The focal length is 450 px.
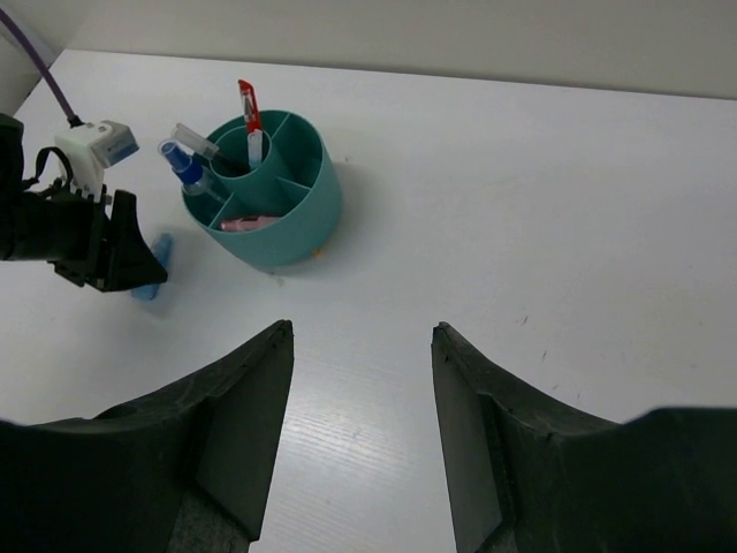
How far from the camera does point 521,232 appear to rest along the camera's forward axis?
46.2 centimetres

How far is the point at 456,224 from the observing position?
479 millimetres

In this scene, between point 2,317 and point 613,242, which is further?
point 2,317

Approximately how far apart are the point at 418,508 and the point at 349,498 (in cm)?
6.0

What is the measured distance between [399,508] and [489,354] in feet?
0.506

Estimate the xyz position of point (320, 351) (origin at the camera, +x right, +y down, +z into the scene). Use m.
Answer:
(-0.057, 0.078, 0.447)

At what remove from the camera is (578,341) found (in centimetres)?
40.5

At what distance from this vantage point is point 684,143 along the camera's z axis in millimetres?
469

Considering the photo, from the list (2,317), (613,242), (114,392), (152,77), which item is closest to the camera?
(613,242)

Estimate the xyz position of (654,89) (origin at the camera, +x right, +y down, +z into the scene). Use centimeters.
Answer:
(31.0, -20.7, 50.2)

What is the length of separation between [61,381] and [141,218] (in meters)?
0.209

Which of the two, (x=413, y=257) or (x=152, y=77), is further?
(x=152, y=77)

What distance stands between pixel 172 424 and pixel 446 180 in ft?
1.536

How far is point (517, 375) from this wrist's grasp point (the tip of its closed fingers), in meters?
0.294

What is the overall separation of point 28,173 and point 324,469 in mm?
606

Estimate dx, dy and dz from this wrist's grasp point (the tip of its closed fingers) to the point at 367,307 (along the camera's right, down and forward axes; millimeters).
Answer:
(-5, 15, 309)

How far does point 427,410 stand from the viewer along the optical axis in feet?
1.327

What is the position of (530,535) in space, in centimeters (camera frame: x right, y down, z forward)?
(2.1, 3.6, 6.2)

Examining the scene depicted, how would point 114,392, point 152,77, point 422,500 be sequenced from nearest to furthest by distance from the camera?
1. point 422,500
2. point 114,392
3. point 152,77

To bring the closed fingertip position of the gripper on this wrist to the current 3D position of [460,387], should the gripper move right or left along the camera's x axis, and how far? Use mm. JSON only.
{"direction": "right", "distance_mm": 23}

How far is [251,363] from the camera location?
0.104m

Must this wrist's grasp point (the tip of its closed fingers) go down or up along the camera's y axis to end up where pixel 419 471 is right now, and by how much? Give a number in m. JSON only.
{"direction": "down", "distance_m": 0.150}

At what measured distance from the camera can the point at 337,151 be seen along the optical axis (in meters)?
0.552

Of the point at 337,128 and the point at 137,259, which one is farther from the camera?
the point at 337,128

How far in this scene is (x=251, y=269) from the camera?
50.3 cm

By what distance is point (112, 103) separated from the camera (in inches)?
26.55

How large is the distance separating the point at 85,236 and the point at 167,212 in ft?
0.493
